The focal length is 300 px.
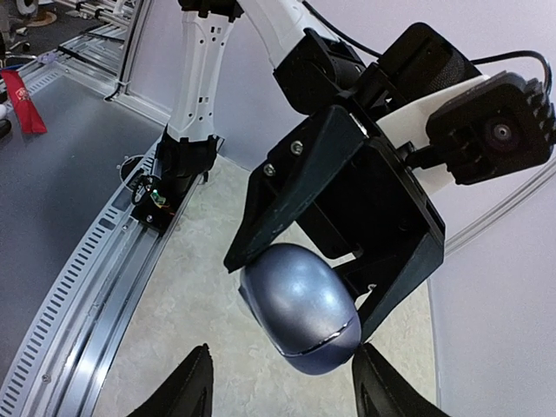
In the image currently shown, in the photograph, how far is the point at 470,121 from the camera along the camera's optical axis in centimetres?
9.2

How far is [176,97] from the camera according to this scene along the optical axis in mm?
401

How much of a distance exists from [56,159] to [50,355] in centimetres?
35.0

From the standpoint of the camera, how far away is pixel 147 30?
0.53 m

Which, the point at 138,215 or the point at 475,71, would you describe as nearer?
the point at 475,71

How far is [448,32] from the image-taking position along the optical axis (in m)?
0.43

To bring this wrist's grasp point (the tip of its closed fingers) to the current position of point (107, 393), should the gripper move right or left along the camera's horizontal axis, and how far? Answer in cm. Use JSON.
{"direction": "left", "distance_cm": 23.1}

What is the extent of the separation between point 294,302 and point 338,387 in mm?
511

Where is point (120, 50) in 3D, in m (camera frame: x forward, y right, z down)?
(0.722, -0.480, -0.473)

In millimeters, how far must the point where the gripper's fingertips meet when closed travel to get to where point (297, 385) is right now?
429

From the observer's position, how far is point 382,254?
0.14 meters

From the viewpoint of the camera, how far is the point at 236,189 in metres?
0.64

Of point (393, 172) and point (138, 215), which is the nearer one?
point (393, 172)

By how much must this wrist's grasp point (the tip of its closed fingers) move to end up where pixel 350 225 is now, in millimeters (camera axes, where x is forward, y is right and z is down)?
(68, 38, -43)

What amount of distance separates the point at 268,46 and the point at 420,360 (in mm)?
729

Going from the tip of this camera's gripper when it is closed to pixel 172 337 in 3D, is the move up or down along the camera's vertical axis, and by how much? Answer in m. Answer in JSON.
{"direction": "down", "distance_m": 0.141}

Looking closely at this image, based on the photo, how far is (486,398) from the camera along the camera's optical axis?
1.522 feet

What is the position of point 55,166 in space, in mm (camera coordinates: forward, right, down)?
(435, -413, -75)

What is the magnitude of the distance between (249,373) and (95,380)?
0.771 feet

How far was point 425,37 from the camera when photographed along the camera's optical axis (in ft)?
0.54

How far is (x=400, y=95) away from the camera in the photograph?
0.18 m

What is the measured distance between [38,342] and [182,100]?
40.2 centimetres

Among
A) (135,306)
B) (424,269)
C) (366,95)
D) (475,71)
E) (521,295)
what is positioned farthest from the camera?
(521,295)

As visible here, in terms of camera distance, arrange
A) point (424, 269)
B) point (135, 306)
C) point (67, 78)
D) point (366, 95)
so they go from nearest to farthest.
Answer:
point (424, 269) < point (366, 95) < point (135, 306) < point (67, 78)

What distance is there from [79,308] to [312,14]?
473 mm

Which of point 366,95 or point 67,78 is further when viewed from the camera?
point 67,78

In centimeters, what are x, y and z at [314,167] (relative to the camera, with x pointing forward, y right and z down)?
(11.0, 1.3, -1.5)
